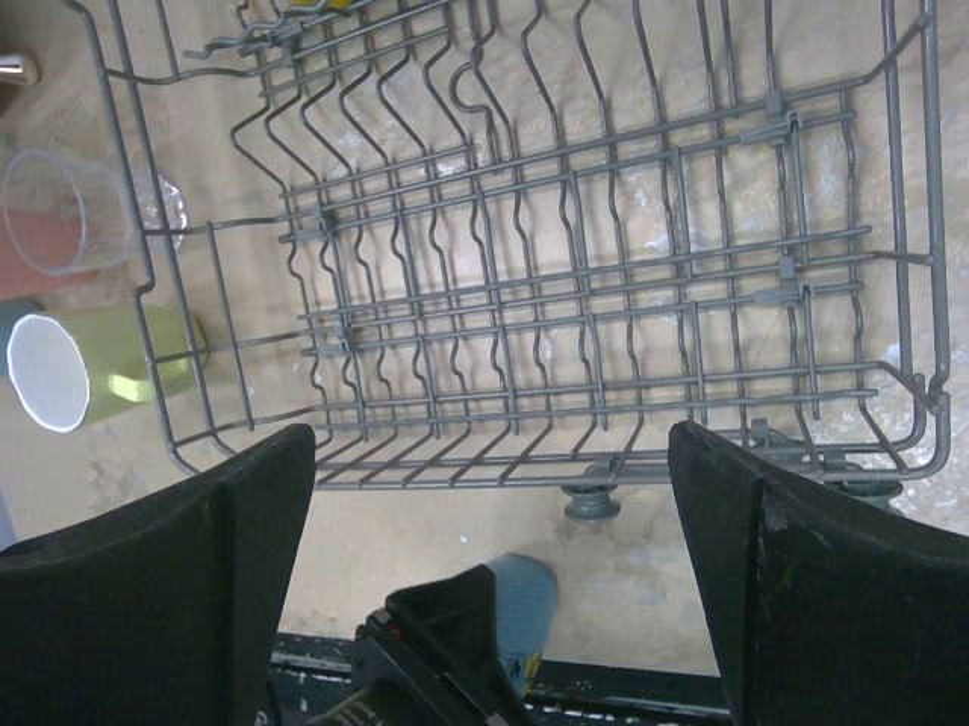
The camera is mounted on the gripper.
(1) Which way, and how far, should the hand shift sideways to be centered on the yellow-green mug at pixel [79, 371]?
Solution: That's 11.5 inches left.
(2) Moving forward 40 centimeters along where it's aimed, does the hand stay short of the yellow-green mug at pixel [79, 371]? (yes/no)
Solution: no
